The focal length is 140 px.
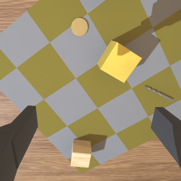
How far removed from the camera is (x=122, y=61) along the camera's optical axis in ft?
0.537

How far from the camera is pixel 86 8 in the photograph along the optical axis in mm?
171

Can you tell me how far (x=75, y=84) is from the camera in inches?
8.09

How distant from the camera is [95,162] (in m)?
0.265

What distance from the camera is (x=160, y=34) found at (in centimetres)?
18.9

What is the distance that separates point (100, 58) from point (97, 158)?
17.9 cm

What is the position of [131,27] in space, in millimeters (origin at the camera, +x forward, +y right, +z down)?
(183, 50, -78)

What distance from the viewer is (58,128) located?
0.232m

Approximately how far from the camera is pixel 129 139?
250mm

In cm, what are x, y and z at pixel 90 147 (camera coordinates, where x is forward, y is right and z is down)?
(23.2, -0.1, 9.1)

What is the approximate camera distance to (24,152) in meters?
0.075

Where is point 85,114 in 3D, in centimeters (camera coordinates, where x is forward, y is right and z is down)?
(22.6, -0.8, 3.8)

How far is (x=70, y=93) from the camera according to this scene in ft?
0.691
